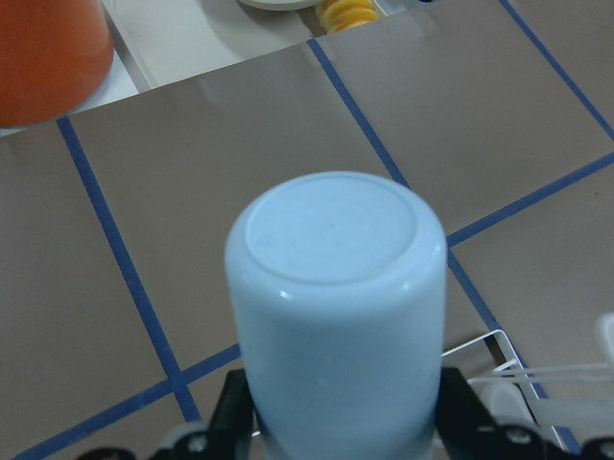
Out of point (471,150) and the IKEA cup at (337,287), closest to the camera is the IKEA cup at (337,287).
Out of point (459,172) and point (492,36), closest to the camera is point (459,172).
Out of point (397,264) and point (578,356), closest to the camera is point (397,264).
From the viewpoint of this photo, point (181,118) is 39.0 centimeters away.
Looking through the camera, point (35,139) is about 36.3 centimeters away.
